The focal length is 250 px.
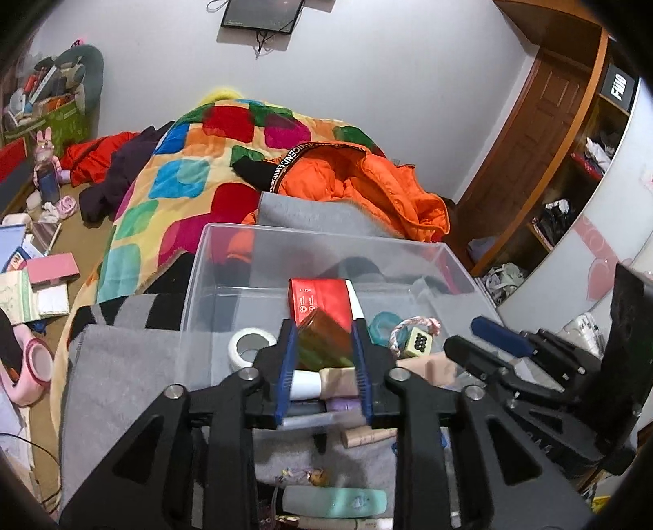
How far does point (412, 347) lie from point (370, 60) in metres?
1.68

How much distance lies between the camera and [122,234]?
1.133 ft

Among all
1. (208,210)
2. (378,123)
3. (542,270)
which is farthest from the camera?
(378,123)

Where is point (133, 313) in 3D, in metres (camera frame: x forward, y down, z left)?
(0.182, 0.047, 0.182)

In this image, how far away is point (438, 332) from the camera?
0.24 metres

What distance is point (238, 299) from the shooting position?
23.6 centimetres

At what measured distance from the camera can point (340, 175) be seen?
0.47m

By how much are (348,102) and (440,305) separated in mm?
1583

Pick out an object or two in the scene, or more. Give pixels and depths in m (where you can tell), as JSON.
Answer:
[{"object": "clear bin", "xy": [196, 285]}, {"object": "beige tube", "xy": [339, 381], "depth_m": 0.164}]

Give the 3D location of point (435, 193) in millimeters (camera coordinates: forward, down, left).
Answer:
(2208, -681, -1054)

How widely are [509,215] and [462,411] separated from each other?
87.16 inches

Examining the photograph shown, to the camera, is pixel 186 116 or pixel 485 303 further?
pixel 186 116

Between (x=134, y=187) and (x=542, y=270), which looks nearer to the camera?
(x=134, y=187)

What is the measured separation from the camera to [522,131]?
4.601 ft

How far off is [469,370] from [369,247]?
0.496ft

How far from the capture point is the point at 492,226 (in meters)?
1.83

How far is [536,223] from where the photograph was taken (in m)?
1.07

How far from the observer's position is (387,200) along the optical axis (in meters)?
0.43
